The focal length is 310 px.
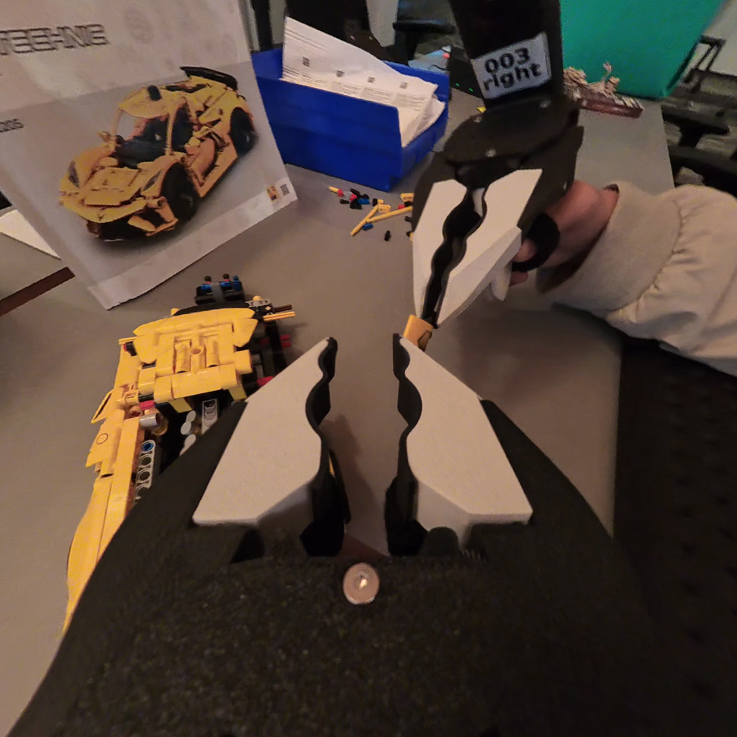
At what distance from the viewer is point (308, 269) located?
0.337 metres

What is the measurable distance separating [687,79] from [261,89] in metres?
6.674

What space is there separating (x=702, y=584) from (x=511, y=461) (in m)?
0.196

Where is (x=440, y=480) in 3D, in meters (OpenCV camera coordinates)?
(0.016, 0.026, 0.071)

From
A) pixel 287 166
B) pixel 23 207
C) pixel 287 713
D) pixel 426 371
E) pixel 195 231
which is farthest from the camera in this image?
pixel 287 166

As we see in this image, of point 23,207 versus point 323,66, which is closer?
point 23,207

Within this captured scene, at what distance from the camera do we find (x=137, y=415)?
0.187 m

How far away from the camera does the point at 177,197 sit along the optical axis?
0.979ft

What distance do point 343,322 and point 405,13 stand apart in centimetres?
632.6

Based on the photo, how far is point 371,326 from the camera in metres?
0.293

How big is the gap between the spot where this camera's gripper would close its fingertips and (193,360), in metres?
0.100

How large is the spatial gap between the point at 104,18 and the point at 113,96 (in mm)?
45

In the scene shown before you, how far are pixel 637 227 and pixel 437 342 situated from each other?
0.560 ft

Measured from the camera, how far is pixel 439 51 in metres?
1.145

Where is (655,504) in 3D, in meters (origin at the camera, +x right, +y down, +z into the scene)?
(0.179, 0.085, 0.193)

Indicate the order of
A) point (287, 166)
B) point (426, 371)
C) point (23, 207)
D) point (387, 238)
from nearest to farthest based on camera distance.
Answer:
point (426, 371)
point (23, 207)
point (387, 238)
point (287, 166)

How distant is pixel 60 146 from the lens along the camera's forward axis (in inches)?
8.64

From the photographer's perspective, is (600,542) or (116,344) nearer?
(600,542)

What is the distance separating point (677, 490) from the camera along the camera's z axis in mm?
198

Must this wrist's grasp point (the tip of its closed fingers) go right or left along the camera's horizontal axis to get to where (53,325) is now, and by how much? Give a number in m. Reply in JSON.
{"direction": "left", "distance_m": 0.273}

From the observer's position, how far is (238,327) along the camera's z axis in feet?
0.621

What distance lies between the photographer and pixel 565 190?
0.165 metres

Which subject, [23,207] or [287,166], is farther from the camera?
[287,166]

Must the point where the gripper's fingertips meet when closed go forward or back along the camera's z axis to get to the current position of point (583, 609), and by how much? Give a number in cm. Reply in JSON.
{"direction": "back", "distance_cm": 10.3}

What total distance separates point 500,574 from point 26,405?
1.051ft

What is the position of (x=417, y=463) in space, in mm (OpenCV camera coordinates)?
(12, 23, 75)

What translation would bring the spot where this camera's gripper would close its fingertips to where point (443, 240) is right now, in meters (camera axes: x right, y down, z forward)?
(0.043, -0.059, 0.025)
